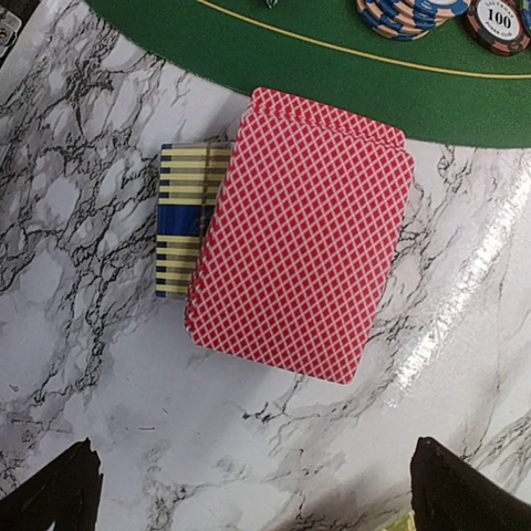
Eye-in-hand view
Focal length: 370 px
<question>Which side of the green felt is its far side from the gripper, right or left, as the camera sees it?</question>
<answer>right</answer>
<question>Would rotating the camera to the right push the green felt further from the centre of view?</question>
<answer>no</answer>
